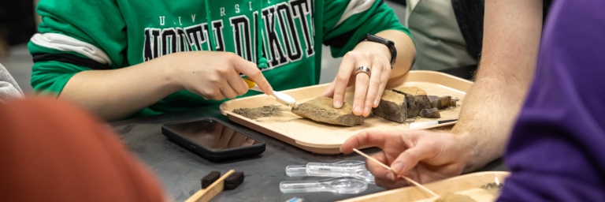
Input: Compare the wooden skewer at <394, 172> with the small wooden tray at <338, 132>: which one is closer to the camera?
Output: wooden skewer
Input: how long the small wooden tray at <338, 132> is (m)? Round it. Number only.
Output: 0.37
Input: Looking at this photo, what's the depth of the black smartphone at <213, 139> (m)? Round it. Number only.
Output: 0.70
